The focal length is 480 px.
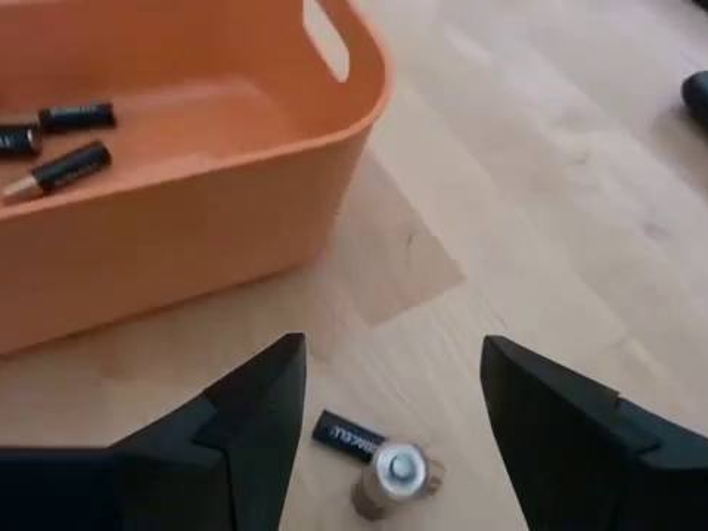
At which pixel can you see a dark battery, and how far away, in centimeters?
[353,437], 15.6 centimeters

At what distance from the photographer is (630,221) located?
0.223 metres

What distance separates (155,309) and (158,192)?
2.99 inches

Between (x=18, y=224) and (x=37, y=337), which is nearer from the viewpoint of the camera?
(x=18, y=224)

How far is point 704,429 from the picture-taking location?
17.1 centimetres

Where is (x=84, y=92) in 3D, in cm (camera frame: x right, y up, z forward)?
(-12.4, 7.9, 21.7)

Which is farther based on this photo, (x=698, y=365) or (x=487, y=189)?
(x=487, y=189)

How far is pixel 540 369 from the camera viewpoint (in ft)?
0.279

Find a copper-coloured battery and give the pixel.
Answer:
(394, 475)

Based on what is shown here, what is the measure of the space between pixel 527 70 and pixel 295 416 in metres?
0.264

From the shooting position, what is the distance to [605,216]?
0.224 m

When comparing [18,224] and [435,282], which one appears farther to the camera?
[435,282]

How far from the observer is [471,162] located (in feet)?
0.766

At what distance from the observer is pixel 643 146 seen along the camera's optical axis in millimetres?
254

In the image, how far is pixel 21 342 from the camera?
0.494ft

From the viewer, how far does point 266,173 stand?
125mm

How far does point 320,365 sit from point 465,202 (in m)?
0.102

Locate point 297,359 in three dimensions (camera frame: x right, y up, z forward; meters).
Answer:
(-0.011, -0.018, 0.091)

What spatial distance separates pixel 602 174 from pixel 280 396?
0.722 ft
